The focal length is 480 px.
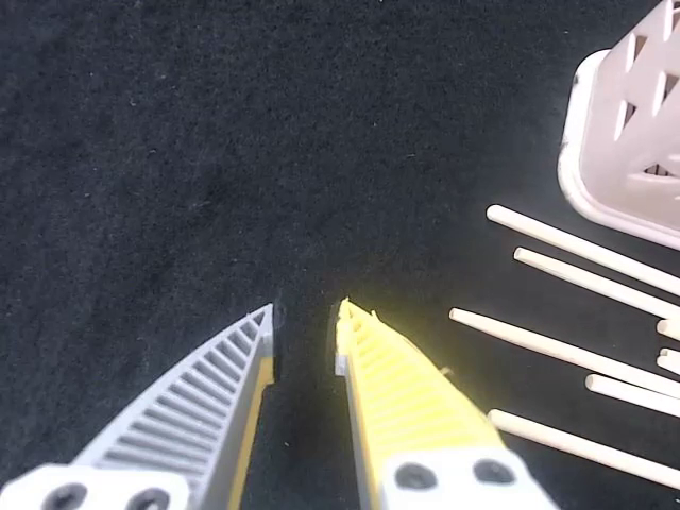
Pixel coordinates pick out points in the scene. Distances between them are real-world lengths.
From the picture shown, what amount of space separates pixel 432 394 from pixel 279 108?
114mm

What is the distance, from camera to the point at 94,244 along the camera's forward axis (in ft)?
0.50

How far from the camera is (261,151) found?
16.6 cm

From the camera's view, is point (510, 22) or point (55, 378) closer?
point (55, 378)

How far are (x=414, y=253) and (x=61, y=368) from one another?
115mm

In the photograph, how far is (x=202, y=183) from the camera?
0.528 feet

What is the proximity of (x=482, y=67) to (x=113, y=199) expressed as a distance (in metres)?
0.14

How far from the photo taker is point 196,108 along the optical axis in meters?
0.17

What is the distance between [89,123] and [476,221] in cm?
13.5

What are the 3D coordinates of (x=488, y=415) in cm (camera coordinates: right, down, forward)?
(5.1, 5.2, 15.4)

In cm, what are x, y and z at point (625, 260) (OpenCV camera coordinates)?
(10.4, 0.4, 17.0)

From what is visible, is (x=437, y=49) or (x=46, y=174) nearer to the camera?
(x=46, y=174)

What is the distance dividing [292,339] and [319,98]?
8.6cm

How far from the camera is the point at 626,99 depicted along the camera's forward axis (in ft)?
0.50

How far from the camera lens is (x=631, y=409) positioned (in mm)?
158

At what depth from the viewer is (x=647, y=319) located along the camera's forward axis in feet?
0.55

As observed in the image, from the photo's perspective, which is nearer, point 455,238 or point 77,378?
point 77,378

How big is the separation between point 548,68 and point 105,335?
0.18m

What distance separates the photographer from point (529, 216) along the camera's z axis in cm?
17.1

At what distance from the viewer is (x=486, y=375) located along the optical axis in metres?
0.16

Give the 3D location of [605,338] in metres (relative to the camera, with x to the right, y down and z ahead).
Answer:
(0.093, 0.030, 0.163)
